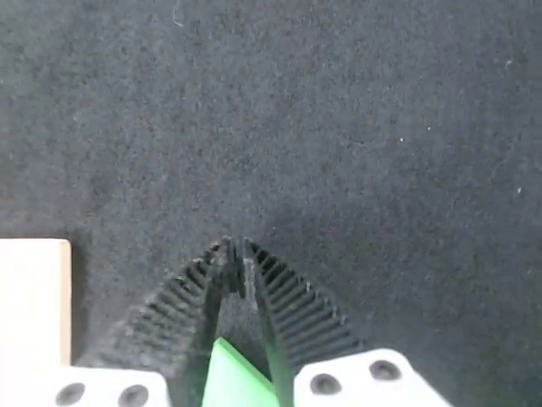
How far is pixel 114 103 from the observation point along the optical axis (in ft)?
0.470

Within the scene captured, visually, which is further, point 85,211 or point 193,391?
point 85,211

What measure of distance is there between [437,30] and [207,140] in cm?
9.6

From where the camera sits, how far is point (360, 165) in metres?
0.145

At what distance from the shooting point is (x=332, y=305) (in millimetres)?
98

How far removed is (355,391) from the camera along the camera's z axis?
7.3 centimetres

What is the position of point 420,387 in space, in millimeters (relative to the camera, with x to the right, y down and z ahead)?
(29, 36, 73)

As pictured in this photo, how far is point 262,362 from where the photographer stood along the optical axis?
0.476 feet

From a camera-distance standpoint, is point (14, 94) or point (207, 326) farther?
point (14, 94)

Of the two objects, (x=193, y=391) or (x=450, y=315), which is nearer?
(x=193, y=391)

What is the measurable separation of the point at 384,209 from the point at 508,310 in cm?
6.2

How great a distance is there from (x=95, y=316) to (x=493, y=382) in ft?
0.503

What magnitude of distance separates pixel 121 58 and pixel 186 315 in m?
0.100

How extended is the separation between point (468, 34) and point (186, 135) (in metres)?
0.113

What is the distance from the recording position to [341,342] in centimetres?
8.6

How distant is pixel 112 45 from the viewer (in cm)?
14.3

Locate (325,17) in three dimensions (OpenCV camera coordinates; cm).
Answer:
(2.2, -6.7, 14.4)

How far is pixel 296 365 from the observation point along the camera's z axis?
0.265 ft

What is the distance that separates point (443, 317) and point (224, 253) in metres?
0.089

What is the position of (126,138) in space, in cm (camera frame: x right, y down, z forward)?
(-5.2, -2.2, 14.4)

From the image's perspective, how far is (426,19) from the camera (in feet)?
0.477
